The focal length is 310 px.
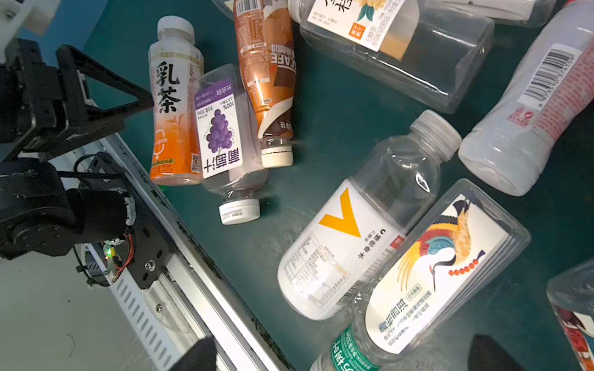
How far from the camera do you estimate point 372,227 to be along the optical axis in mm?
231

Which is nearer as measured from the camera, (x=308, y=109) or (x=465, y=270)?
(x=465, y=270)

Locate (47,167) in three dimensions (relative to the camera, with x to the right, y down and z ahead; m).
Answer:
(-0.253, -0.018, 0.356)

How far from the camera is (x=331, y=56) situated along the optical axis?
318 mm

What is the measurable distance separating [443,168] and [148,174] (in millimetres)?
378

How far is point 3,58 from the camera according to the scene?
26.6cm

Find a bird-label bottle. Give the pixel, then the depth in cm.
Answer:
[433, 266], 20.6 cm

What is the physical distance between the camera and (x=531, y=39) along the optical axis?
235 mm

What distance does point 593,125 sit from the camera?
21.1cm

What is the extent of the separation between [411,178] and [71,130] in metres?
0.28

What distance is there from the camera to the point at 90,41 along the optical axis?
0.54m

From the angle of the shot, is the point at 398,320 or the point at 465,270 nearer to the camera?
the point at 465,270

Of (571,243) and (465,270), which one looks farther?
(571,243)

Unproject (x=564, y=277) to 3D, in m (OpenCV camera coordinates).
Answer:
(0.185, 0.060, 0.193)

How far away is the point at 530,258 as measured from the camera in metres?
0.23

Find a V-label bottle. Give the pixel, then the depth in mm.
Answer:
(348, 238), 237 mm

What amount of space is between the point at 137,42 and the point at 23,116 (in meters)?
0.27

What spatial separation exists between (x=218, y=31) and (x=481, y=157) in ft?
1.15

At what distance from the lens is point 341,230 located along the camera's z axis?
0.24 m
